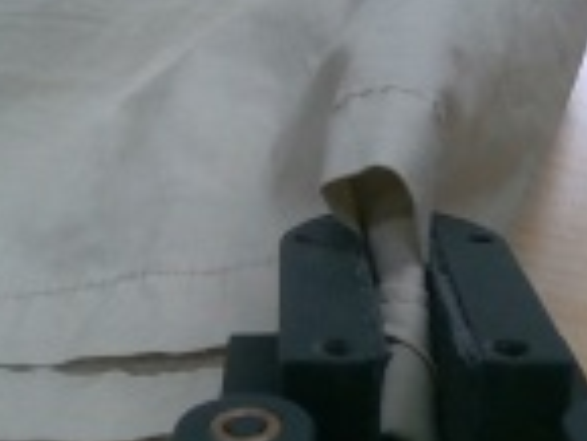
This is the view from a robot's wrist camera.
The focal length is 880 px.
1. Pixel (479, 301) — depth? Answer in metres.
0.082 m
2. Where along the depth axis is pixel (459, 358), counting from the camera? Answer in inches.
3.0 in
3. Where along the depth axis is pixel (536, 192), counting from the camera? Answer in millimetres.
198 mm
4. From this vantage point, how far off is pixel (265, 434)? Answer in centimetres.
6.6 cm
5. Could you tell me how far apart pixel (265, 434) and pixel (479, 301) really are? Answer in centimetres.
2.7 cm
